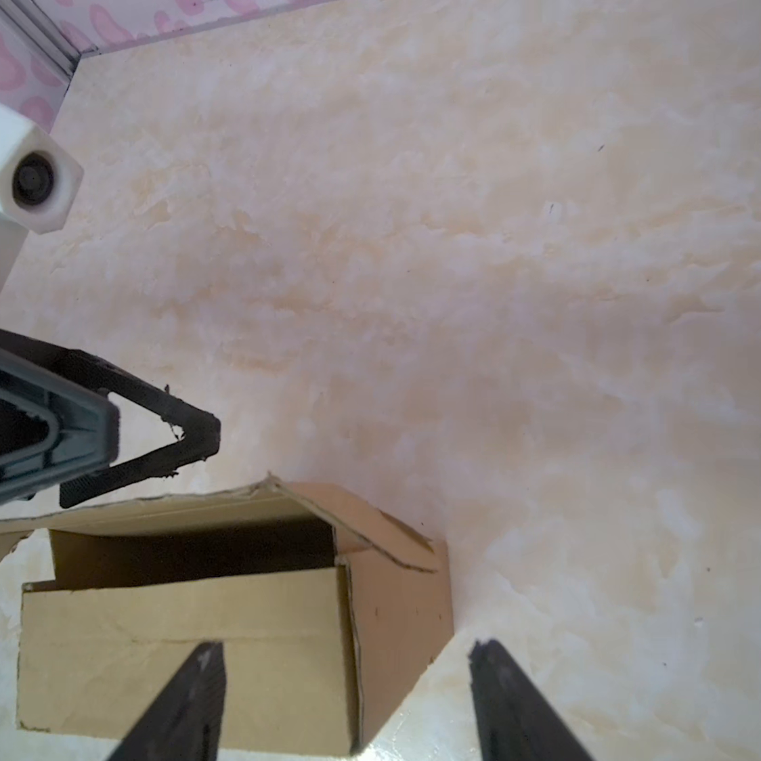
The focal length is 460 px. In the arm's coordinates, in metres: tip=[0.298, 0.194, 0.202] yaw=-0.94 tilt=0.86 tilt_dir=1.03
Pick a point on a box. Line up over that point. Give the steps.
Box: at (322, 675)
Spot straight below the gripper: (478, 599)
Offset right in the image ≈ -0.025 m
Offset up in the image ≈ -0.010 m
Image right, in the arm's axes = (cos(yaw), sin(yaw)) = (cos(-0.94), sin(-0.94)) = (0.590, -0.808)
Image up, in the arm's axes = (-sin(yaw), cos(yaw)) = (0.808, 0.590)
Move = offset right × image right + offset up × image up = -0.025 × (0.590, -0.808) + (-0.010) × (0.808, 0.590) = (-0.023, 0.014) m
Goal = tip + move = (0.298, 0.194) + (-0.023, 0.014) = (0.275, 0.208) m
Distance to move = √((-0.023)² + 0.014²) = 0.027 m
Lined up before moving (within 0.02 m)? 0.027 ≥ 0.02, so no
